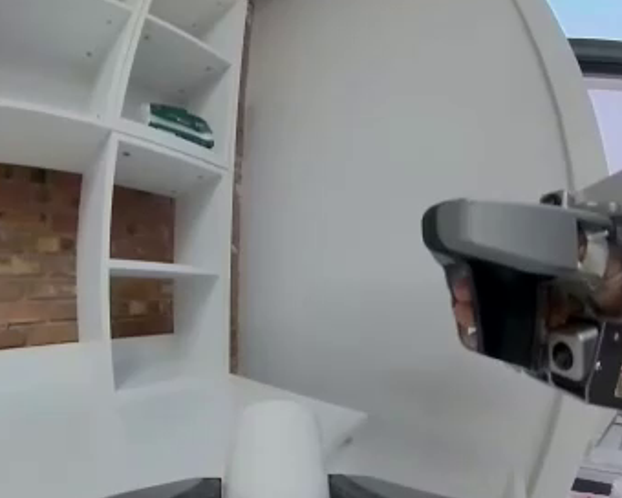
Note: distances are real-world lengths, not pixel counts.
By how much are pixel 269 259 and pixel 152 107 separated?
63.1cm

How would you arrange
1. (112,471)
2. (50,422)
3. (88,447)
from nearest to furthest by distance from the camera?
(112,471) < (88,447) < (50,422)

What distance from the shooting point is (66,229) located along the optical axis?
609 millimetres

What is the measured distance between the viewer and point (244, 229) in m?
1.141

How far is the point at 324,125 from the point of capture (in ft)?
3.318

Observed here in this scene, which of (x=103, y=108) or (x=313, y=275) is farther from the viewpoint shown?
(x=313, y=275)

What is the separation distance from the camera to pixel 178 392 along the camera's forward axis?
0.455 m

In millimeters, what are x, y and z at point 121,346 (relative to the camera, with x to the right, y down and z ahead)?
(-508, 236, 604)

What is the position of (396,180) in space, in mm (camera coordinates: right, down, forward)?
(248, -207, 841)

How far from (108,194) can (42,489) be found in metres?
0.481

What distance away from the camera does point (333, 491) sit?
7.1 cm

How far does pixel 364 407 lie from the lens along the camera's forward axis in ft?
2.495

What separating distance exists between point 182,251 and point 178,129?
0.335 meters

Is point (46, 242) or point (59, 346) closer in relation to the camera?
point (59, 346)

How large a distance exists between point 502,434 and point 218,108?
1.156 m

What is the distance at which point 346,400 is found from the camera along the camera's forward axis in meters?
0.796

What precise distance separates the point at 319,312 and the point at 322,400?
0.996 feet

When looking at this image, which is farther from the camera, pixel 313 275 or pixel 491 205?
pixel 313 275

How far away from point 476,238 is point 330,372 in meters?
0.821

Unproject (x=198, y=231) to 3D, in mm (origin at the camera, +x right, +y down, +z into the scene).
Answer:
(-300, -57, 729)

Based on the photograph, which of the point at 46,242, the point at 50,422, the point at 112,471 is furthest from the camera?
the point at 46,242

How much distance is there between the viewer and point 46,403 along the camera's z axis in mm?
324

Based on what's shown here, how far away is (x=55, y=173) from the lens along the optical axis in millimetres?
598
